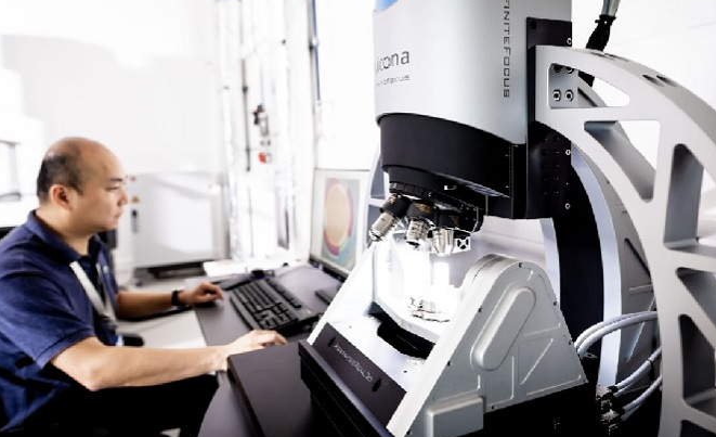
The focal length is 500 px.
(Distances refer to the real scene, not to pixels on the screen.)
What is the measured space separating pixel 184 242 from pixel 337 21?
10.2 feet

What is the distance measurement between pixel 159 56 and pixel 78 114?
36.1 inches

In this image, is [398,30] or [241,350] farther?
[241,350]

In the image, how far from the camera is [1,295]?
3.94 feet

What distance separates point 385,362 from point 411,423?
0.13 metres

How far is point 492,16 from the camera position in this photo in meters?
0.51

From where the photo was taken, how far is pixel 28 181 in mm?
4431

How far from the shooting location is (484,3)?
510 mm

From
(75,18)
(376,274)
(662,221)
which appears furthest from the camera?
(75,18)

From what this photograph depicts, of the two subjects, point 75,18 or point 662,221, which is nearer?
point 662,221

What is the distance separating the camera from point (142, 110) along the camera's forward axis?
185 inches

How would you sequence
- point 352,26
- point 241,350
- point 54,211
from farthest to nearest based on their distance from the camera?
1. point 352,26
2. point 54,211
3. point 241,350

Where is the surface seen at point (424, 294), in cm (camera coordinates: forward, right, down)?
(75, 10, 11)

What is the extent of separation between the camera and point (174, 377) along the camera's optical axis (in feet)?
4.03

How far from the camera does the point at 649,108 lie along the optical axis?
44cm

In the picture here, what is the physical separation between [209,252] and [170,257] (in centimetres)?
34

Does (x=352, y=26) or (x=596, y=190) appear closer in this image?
(x=596, y=190)

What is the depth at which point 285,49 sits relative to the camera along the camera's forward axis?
2.36 m

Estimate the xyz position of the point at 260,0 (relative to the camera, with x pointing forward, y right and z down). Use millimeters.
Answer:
(3256, -646, -1439)

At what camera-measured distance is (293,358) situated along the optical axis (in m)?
0.82

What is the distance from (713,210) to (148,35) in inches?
195

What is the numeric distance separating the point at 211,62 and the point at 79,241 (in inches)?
146

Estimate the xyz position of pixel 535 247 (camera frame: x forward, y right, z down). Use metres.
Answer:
(1.04, 0.36, 0.06)
